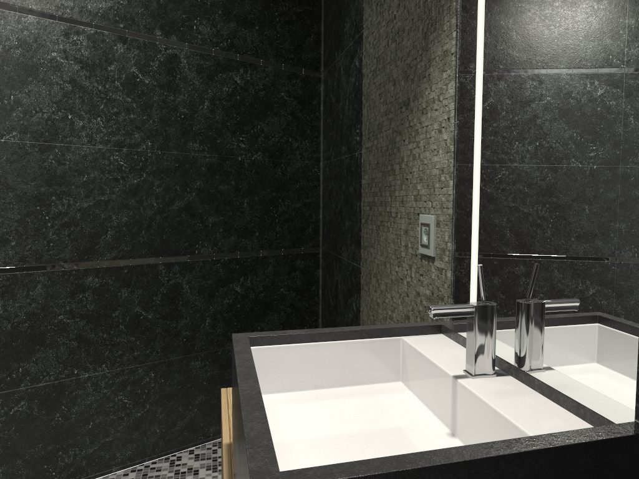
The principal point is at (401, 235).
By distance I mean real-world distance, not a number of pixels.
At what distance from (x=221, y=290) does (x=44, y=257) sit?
89 centimetres

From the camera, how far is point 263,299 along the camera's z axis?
130 inches

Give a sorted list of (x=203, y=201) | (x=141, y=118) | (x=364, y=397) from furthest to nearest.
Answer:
1. (x=203, y=201)
2. (x=141, y=118)
3. (x=364, y=397)

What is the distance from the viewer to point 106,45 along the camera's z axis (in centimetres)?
260

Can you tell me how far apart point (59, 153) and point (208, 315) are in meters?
1.11

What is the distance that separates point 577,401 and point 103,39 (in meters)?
2.67

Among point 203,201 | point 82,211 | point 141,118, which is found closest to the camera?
point 82,211

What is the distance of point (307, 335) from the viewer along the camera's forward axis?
1.43 m

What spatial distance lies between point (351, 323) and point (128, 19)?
73.2 inches

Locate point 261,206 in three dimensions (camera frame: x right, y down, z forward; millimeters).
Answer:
(-835, -171, 3249)

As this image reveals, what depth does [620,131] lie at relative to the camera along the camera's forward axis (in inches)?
34.2

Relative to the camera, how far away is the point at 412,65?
6.26 ft

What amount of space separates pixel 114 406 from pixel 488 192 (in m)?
2.39

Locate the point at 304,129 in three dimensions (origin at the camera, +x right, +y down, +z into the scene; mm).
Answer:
(-611, -668, 3434)

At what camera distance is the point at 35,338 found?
8.10 ft

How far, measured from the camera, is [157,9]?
276 centimetres

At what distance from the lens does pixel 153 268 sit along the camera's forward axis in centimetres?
282

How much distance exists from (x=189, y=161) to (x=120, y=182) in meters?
0.37

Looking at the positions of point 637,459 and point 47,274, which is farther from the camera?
point 47,274

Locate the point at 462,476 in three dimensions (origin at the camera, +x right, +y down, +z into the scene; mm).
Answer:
(84, 331, 750)

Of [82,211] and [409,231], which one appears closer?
[409,231]

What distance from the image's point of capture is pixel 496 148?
1251mm

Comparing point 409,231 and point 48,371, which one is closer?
point 409,231
